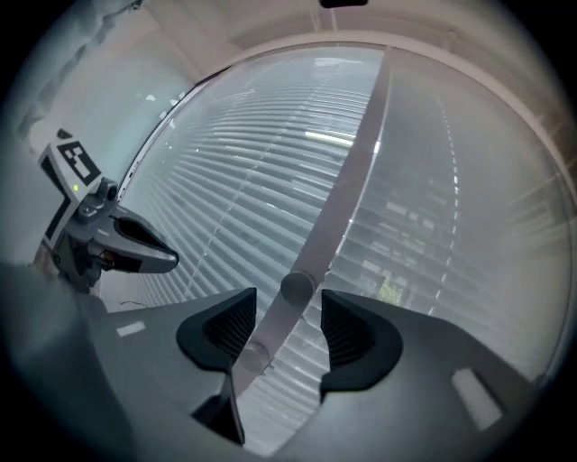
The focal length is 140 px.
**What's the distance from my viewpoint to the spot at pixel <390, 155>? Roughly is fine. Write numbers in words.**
Six inches.

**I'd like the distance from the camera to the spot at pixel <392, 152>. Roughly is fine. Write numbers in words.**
Six inches.

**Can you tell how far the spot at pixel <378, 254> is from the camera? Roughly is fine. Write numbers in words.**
Five inches.

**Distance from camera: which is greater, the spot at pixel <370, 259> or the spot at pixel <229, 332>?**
The spot at pixel <370, 259>.

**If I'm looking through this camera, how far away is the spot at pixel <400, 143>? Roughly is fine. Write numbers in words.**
Six inches.

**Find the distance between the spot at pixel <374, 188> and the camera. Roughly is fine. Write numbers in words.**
Six inches.

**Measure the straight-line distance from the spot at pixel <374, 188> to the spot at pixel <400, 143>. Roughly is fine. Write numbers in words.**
Four inches.

